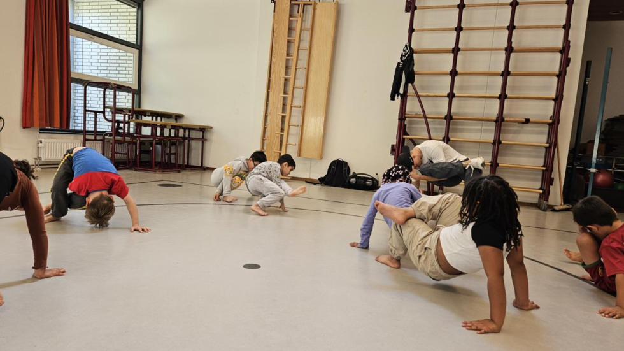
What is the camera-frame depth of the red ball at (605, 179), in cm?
567.2
